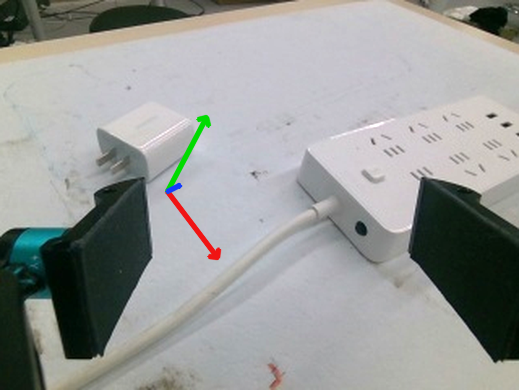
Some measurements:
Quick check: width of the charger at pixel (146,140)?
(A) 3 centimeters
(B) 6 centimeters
(B) 6 centimeters
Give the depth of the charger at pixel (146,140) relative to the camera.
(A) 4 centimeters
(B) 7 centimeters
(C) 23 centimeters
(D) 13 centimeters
(C) 23 centimeters
